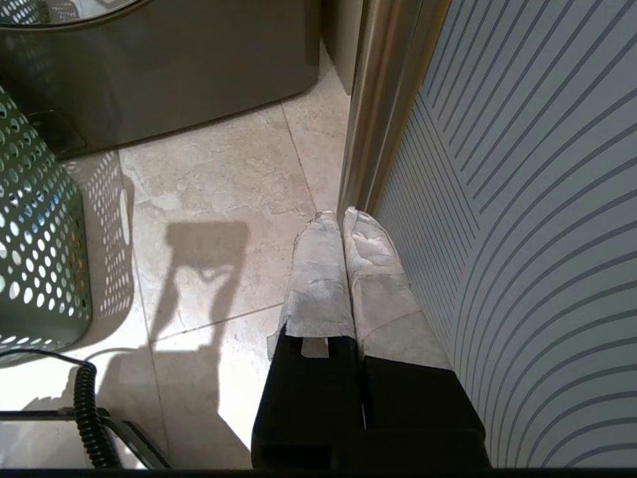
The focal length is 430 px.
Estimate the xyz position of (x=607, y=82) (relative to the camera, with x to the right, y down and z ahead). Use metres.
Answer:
(0.113, -0.061, 0.170)

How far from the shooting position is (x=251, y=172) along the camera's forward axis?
2.580ft

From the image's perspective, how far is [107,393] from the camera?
0.658 meters

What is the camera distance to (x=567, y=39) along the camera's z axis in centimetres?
18.3

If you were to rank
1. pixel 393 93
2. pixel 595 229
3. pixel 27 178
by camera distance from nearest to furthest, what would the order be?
pixel 595 229
pixel 393 93
pixel 27 178

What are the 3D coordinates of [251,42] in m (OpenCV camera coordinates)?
(-0.108, -0.313, 0.672)

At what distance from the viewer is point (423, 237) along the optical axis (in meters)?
0.418

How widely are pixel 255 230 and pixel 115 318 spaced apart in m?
0.277

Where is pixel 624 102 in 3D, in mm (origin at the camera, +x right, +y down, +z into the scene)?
(116, -52, 165)

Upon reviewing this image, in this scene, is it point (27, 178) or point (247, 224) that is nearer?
point (27, 178)

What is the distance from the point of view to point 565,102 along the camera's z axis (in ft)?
0.633

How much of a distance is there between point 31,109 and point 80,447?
1.703 feet

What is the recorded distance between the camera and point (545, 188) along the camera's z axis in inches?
8.70

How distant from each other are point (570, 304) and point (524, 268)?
0.038 metres

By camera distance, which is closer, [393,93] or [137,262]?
[393,93]

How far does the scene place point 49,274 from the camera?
557mm

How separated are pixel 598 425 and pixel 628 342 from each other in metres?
0.060

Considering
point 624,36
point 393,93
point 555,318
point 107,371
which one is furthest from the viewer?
point 107,371

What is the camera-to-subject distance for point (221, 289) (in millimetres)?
714

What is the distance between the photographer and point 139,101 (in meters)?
0.703

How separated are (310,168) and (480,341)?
51.9 centimetres

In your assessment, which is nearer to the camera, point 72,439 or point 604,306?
point 604,306

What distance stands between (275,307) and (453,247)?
1.354ft
